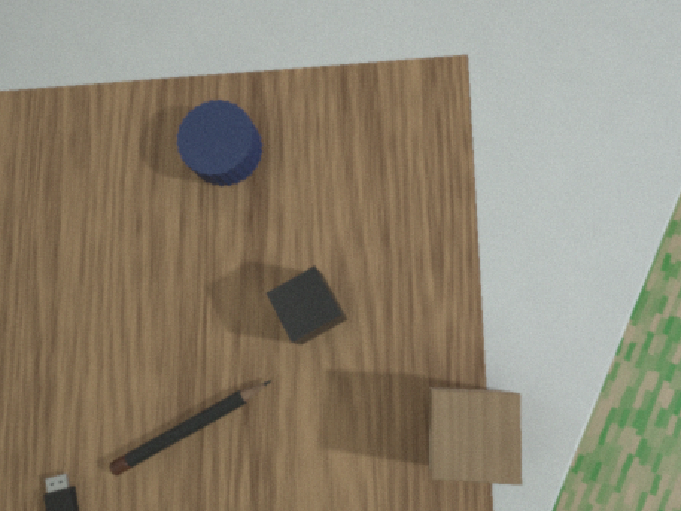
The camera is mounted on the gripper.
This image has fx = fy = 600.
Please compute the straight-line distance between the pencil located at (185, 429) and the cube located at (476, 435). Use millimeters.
They're about 182 mm apart.
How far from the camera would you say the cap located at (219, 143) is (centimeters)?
Depth: 39.8 cm.
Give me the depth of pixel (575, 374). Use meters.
Looks like 0.370 m.
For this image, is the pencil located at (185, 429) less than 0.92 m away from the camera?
Yes.
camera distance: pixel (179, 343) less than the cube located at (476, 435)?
No.
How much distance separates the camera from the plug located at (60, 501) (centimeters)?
38.4 cm, roughly.
